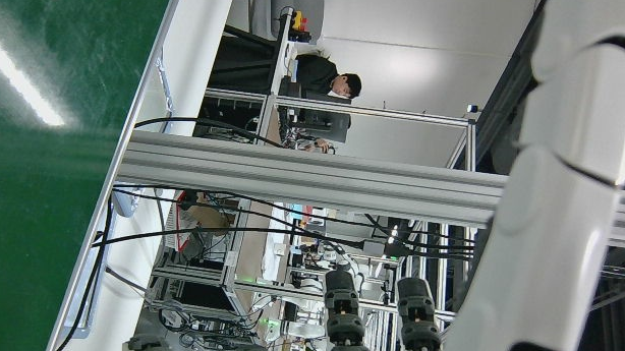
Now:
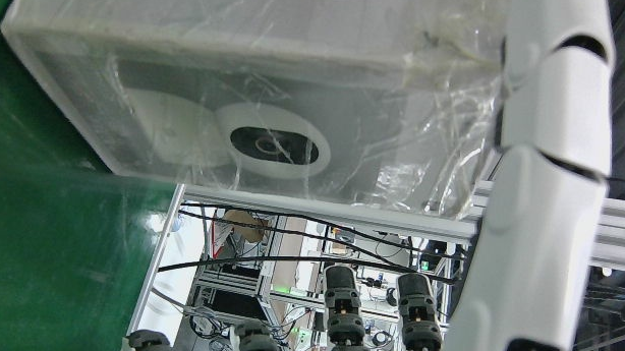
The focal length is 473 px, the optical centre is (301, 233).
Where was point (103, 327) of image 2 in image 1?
[51, 265]
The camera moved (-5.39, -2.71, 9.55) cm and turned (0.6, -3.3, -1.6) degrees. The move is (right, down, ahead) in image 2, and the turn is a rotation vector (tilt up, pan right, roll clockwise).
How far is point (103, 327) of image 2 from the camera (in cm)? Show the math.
Match in image 1: (51, 265)
Lens distortion: small
Corrected for the turn = (51, 265) rotated by (-0.6, 3.3, 1.6) degrees = (84, 263)
Shift in y = 263 − 327 = -64 px
Pixels from centre = 263 − 233 = 30 px
Depth = (focal length × move down − pixels from centre × move ahead) / shift = (473 × (-2.71) − 30 × 9.55) / (-64) = (-1281.83 − 286.5) / (-64) = -1568.33 / (-64) = 24.5 cm
